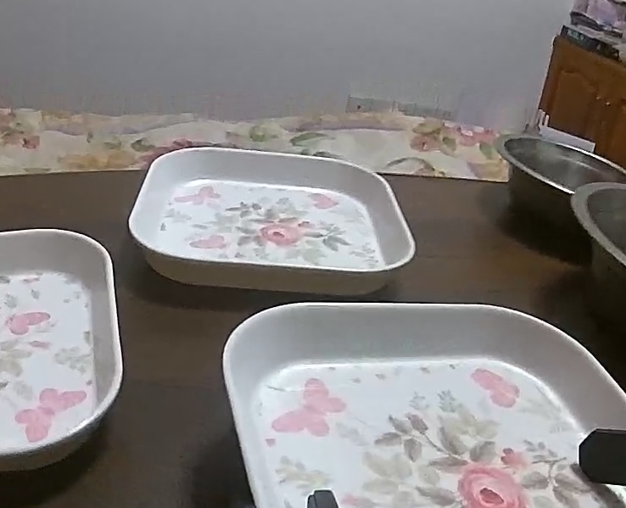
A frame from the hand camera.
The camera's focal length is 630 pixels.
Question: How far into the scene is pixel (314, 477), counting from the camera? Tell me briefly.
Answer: Depth: 17.7 cm.

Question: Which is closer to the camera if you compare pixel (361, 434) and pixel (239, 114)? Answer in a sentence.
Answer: Pixel (361, 434) is nearer.

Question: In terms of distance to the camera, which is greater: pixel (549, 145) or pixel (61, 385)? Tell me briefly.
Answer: Pixel (549, 145), by depth.

